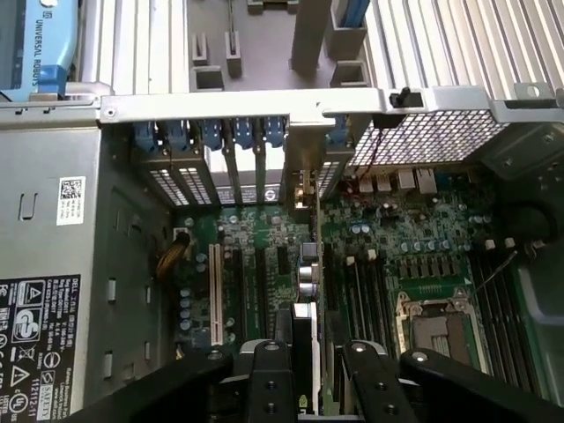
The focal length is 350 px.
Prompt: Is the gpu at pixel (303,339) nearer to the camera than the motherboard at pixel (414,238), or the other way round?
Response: It looks like the gpu is nearer.

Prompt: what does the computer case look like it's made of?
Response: The case looks like it's made of sheet metal.

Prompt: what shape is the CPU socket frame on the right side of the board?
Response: roughly rectangular

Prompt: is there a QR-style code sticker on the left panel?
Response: Yes, there's a white sticker with a square code on it.

